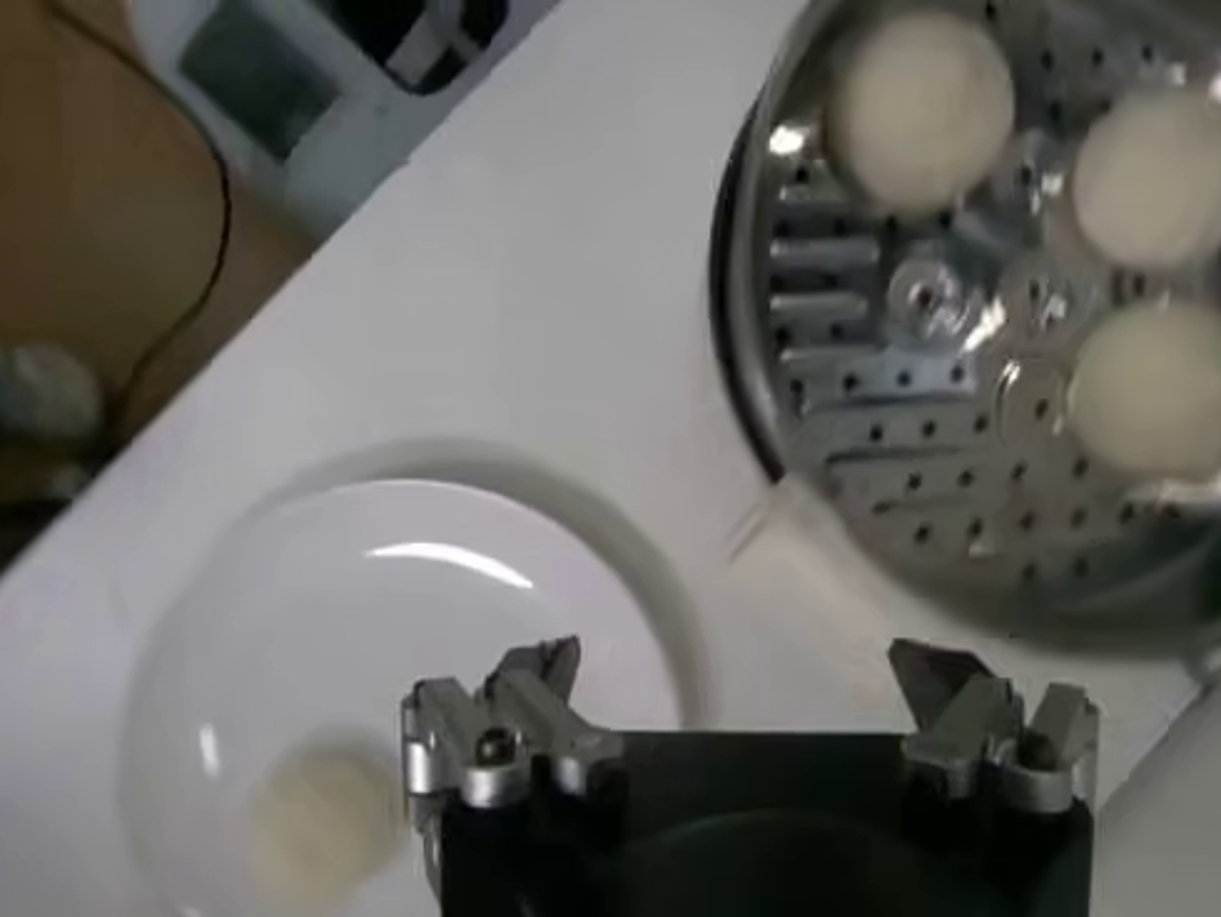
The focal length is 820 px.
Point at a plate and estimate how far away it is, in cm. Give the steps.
Pixel: (377, 586)
Edges: (124, 785), (597, 556)
Apparent size = sqrt((597 - 124)**2 + (785 - 556)**2) = 526 px
Real size ~ 29.1 cm
Distance from the camera = focal length * real size / apparent size = 820 * 29.1 / 526 = 45.4 cm
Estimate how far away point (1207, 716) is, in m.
0.533
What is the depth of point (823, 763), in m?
0.157
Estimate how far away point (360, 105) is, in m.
0.951
